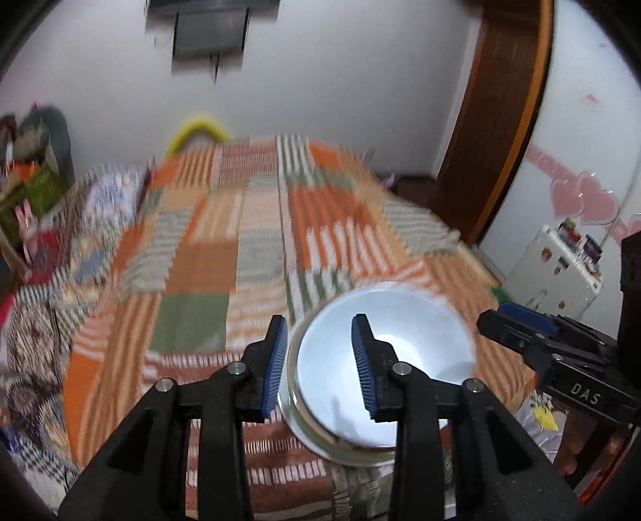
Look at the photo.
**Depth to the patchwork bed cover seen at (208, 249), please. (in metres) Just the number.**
0.393

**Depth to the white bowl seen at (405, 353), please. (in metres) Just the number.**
0.220

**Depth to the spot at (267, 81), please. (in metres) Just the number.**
1.177

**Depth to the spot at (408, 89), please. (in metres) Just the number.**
1.533

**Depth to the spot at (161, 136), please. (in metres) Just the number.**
1.115

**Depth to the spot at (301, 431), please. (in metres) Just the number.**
0.183

